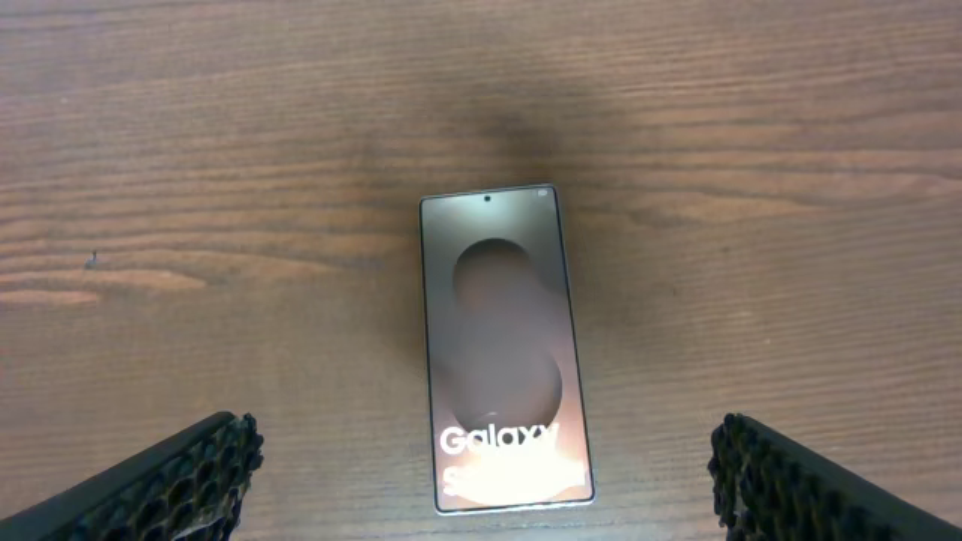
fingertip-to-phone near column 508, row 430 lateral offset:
1.2 cm to the right
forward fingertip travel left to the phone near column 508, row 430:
11.0 cm
